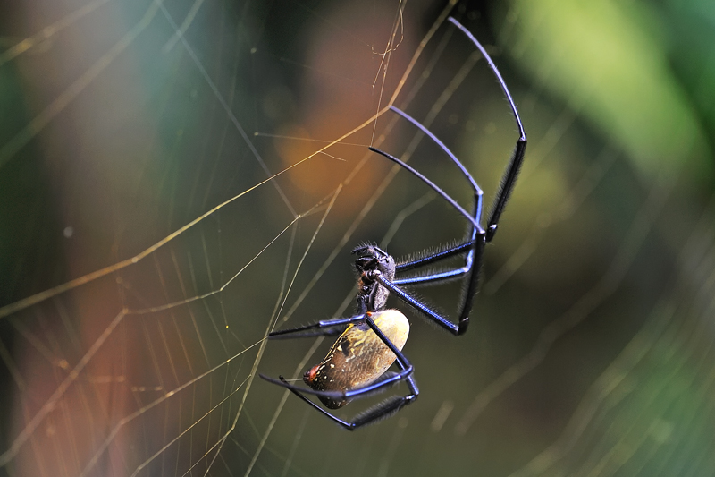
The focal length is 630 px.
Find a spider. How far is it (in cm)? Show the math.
Pixel: (374, 289)
Edge pixels: (328, 414), (514, 103)
Apparent size = sqrt((514 - 328)^2 + (414 - 103)^2) = 362 px
True size: about 8.2 cm
Distance = focal length * true size / apparent size = 630 * 8.2 / 362 = 14.3 cm
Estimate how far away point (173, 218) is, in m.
0.14
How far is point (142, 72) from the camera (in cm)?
12.0
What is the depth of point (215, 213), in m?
0.14
